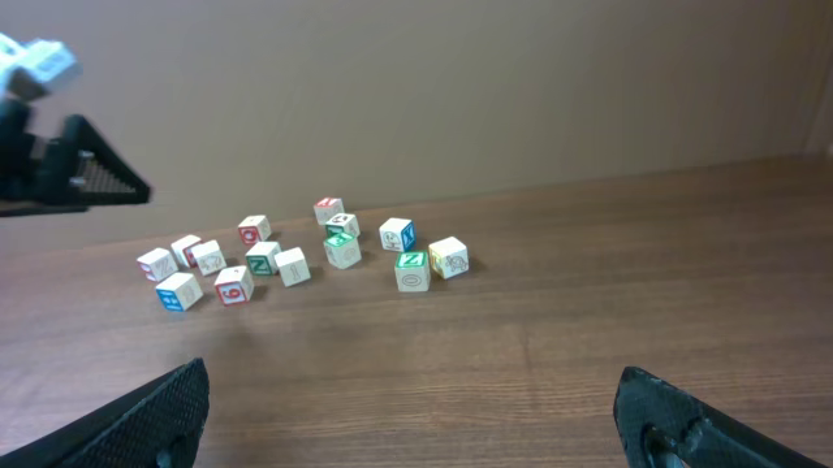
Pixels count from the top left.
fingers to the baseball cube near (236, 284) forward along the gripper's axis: 32 cm
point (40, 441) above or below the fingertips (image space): Below
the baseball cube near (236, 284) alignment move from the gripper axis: Left 19 cm; down 17 cm
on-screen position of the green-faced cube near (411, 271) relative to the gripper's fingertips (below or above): Above
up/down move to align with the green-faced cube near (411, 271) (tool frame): Down 14 cm
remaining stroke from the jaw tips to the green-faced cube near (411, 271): 30 cm
